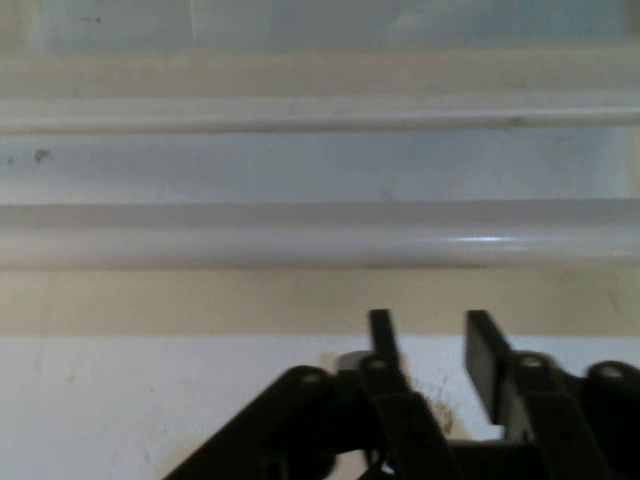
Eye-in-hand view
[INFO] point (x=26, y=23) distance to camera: 34.2 centimeters.
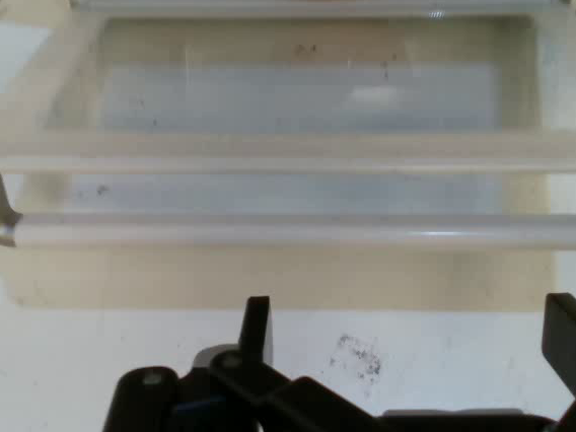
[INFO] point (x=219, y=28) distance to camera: 53.7 centimeters.
